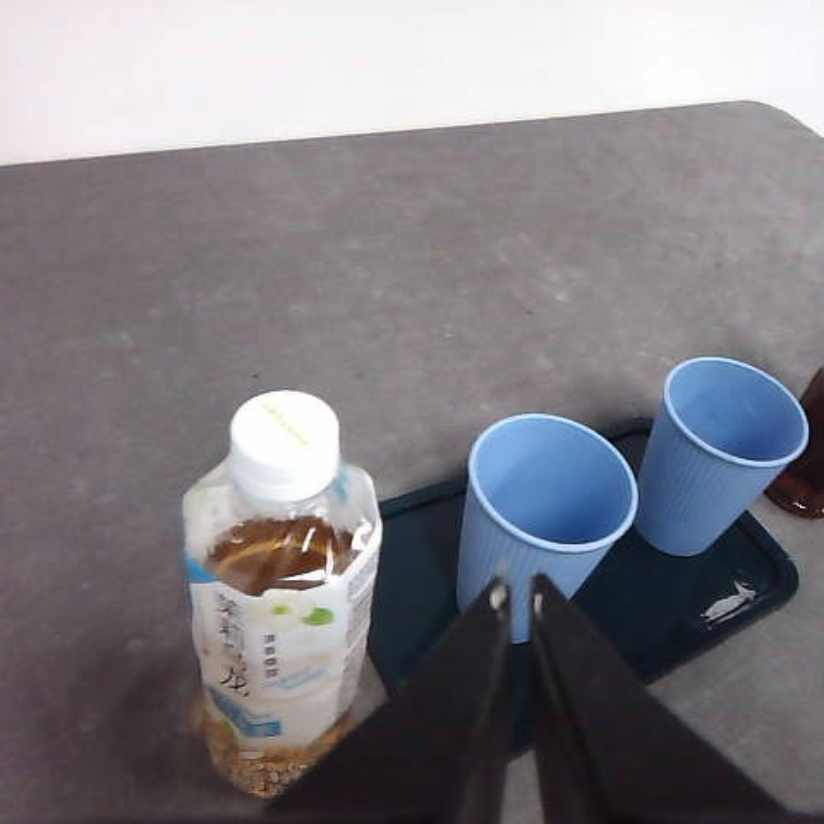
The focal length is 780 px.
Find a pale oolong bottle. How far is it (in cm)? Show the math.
Location: (280, 522)
Endpoints: (191, 597), (371, 589)
Size in the image = sqrt((371 - 191)^2 + (597 - 589)^2) = 180 px
Real size: about 5.6 cm
Distance from the camera = focal length * real size / size in the image = 780 * 5.6 / 180 = 24.3 cm
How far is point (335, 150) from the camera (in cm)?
75.1
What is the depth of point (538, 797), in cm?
37.8
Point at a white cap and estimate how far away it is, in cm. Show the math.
Location: (285, 433)
Endpoints: (283, 390), (283, 500)
Size in the image = 500 - 390 = 110 px
Real size: about 3.3 cm
Distance from the camera = focal length * real size / size in the image = 780 * 3.3 / 110 = 23.4 cm
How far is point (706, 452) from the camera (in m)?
0.41
